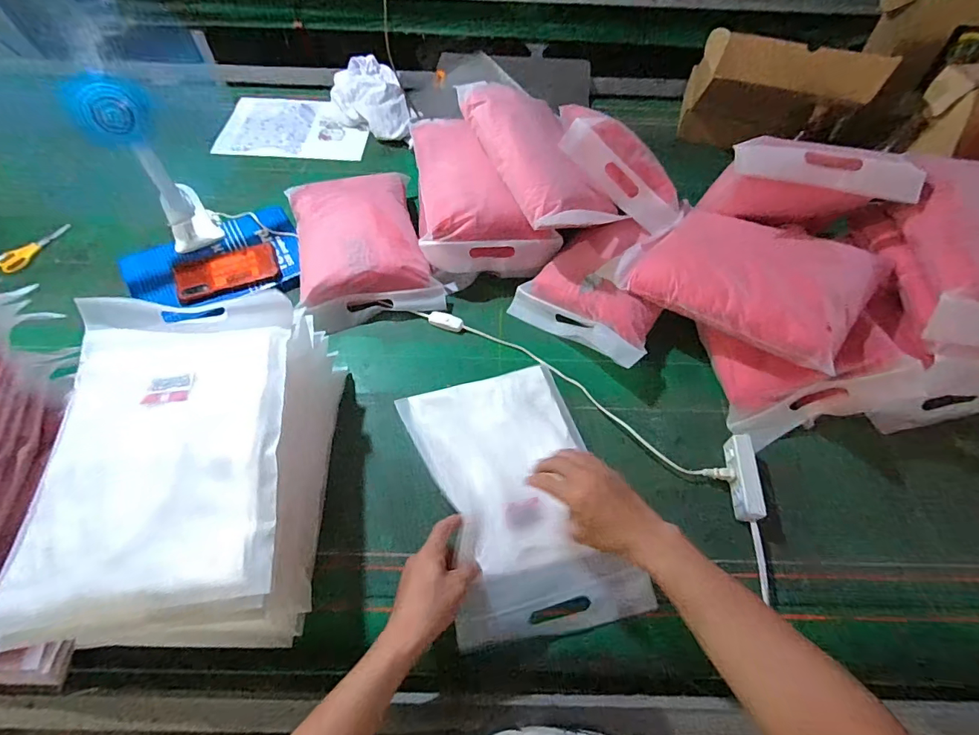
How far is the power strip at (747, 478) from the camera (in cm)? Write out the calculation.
Opposite edges: (734, 434), (752, 522)
True size across the view ≈ 12.0 cm
Apparent size = √((752 − 734)² + (522 − 434)²) = 90 px
Focal length ≈ 450 px
Depth = focal length × true size ÷ apparent size = 450 × 12.0 ÷ 90 = 60.0 cm
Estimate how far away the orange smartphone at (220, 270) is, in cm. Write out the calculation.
Opposite edges: (175, 286), (278, 260)
True size across the view ≈ 17.8 cm
Apparent size = √((278 − 175)² + (286 − 260)²) = 106 px
Depth = focal length × true size ÷ apparent size = 450 × 17.8 ÷ 106 = 75.6 cm
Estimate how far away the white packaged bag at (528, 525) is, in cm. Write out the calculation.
Opposite edges: (494, 376), (561, 634)
True size across the view ≈ 35.0 cm
Apparent size = √((561 − 494)² + (634 − 376)²) = 267 px
Depth = focal length × true size ÷ apparent size = 450 × 35.0 ÷ 267 = 59.0 cm
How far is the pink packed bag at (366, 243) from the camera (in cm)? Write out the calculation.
Opposite edges: (330, 180), (359, 324)
True size across the view ≈ 25.3 cm
Apparent size = √((359 − 330)² + (324 − 180)²) = 147 px
Depth = focal length × true size ÷ apparent size = 450 × 25.3 ÷ 147 = 77.4 cm
